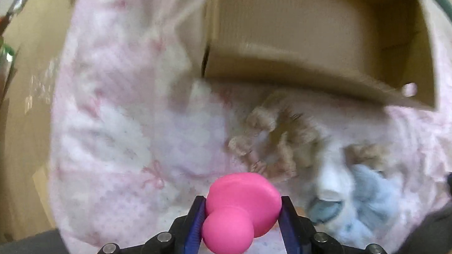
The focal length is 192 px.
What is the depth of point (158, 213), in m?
0.145
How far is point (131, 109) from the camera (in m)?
0.145
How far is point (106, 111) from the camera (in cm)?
14.0
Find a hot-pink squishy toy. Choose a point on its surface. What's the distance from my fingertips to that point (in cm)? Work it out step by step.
Where the fingertips would meet: at (241, 199), depth ≈ 13.1 cm
Hot-pink squishy toy: at (241, 212), depth ≈ 9.6 cm
Forward = object depth - fingertip depth = 9.6 - 13.1 = -3.5 cm
Right of the fingertips ≈ 0.0 cm
Down from the fingertips ≈ -0.2 cm
Distance = sqrt(forward^2 + right^2 + down^2) = sqrt((-3.5)^2 + 0.0^2 + (-0.2)^2) = 3.5 cm
